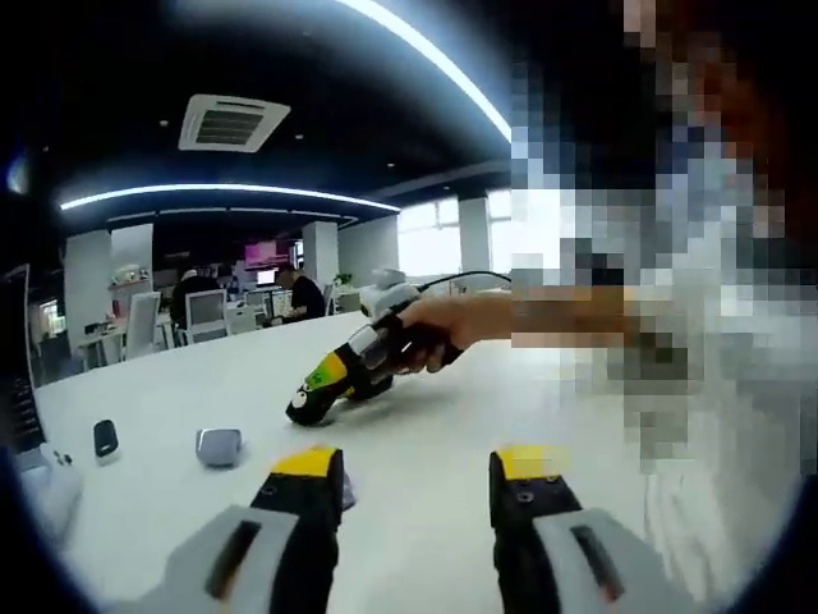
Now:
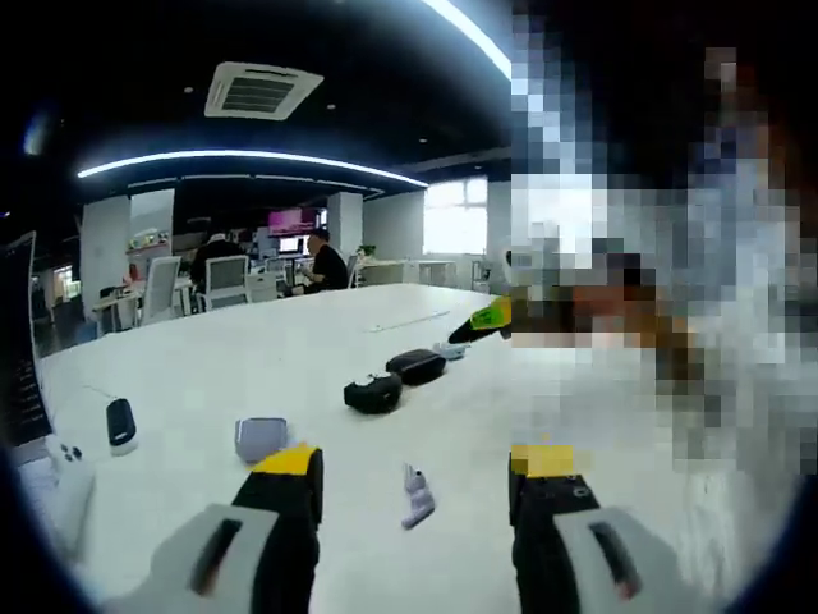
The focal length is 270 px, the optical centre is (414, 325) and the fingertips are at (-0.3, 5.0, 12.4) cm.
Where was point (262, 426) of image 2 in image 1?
[220, 437]
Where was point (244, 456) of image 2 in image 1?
[206, 461]
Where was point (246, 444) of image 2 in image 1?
[205, 452]
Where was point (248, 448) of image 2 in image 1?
[208, 455]
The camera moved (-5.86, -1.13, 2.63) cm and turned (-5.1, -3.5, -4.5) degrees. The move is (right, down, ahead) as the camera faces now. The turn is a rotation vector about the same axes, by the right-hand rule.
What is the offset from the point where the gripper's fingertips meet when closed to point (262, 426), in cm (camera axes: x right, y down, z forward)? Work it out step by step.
Match in image 1: (220, 437)
Lens distortion: too large to triangulate
Depth ≈ 20.1 cm
Right of the camera ≈ -13.6 cm
Down from the camera ≈ 9.0 cm
Offset = (right, down, depth) − fingertips = (-13.6, 9.0, 20.1) − (-0.3, 5.0, 12.4) = (-13.3, 4.0, 7.7) cm
If I closed now, would that point be between the fingertips? no
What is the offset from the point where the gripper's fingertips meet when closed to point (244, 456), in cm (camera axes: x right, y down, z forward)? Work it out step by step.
Match in image 1: (206, 461)
Lens distortion: too large to triangulate
Depth ≈ 18.1 cm
Right of the camera ≈ -14.8 cm
Down from the camera ≈ 11.4 cm
Offset = (right, down, depth) − fingertips = (-14.8, 11.4, 18.1) − (-0.3, 5.0, 12.4) = (-14.5, 6.4, 5.7) cm
If I closed now, would that point be between the fingertips? no
